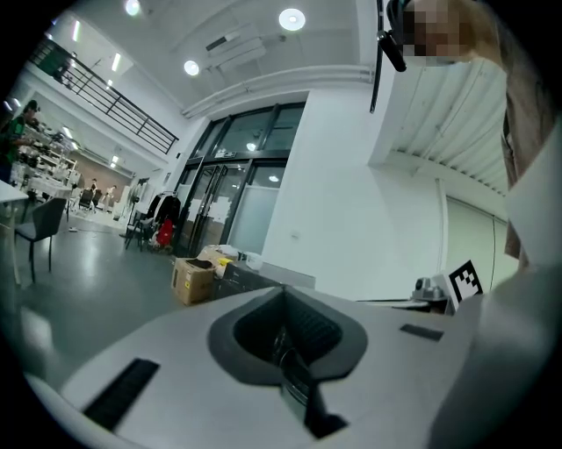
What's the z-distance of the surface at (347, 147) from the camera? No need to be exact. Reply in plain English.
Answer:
Looking through the camera, the surface at (347, 147) is about 165 centimetres away.
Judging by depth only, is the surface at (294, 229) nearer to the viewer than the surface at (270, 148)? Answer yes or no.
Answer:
Yes
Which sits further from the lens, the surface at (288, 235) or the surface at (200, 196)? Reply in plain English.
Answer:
Seen from the camera, of the surface at (200, 196) and the surface at (288, 235) the further one is the surface at (200, 196).
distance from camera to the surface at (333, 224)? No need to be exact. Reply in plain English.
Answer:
The range from the camera to the surface at (333, 224) is 151 centimetres.
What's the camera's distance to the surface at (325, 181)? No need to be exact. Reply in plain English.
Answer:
The camera sees the surface at (325, 181) at a depth of 165 centimetres.
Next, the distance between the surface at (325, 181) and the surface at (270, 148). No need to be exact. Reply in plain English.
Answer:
The distance from the surface at (325, 181) to the surface at (270, 148) is 162 centimetres.
